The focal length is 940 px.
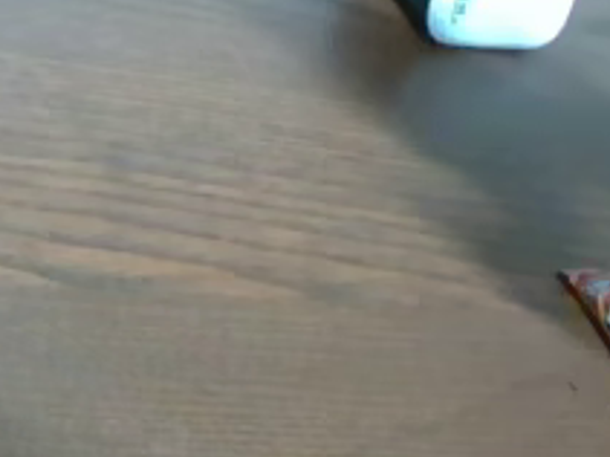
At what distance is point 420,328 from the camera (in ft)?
1.137

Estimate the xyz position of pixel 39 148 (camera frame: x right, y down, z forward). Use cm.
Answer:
(-10.5, -3.1, 36.6)

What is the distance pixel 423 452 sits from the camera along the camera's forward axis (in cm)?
30.2

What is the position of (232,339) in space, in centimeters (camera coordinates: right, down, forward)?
(-2.5, 3.8, 31.6)

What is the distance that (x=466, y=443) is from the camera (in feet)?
1.015

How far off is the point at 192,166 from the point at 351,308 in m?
0.092

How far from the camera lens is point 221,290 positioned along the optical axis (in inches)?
13.12

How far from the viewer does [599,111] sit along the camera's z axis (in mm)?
509

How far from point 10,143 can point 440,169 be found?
187 mm

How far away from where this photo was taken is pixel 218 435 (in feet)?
0.935

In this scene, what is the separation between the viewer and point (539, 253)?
1.313 ft

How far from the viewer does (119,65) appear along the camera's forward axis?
425 mm

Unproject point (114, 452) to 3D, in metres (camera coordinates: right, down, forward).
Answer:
(-0.057, 0.066, 0.270)

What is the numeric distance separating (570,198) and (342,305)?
0.484ft

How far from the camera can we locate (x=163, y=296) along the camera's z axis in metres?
0.323

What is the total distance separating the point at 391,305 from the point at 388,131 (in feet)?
0.377
